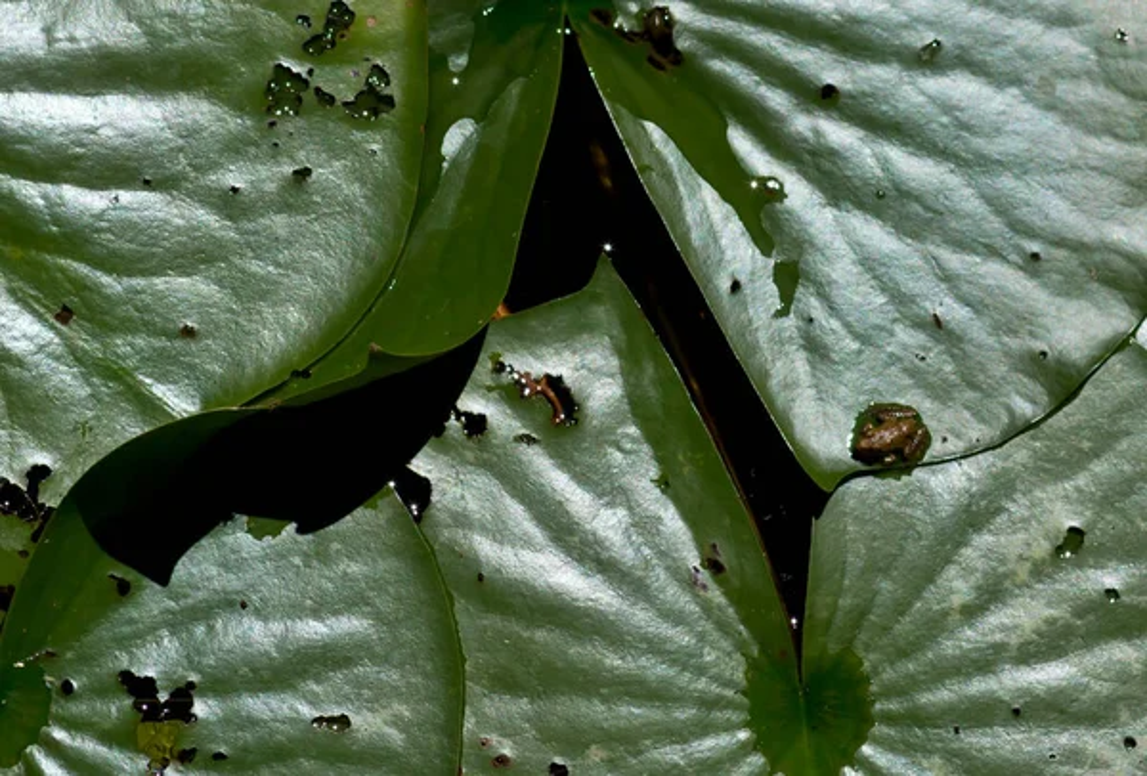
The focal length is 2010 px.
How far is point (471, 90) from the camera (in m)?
0.449
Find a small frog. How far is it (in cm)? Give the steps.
Location: (889, 434)
Edges: (853, 438), (930, 432)
Size in the image = √((930 − 853)² + (438 − 432)²) = 77 px
True size ≈ 1.7 cm
Distance from the camera = focal length × true size / size in the image = 2010 × 1.7 / 77 = 44.4 cm
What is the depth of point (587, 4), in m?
0.451
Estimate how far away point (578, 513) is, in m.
0.456
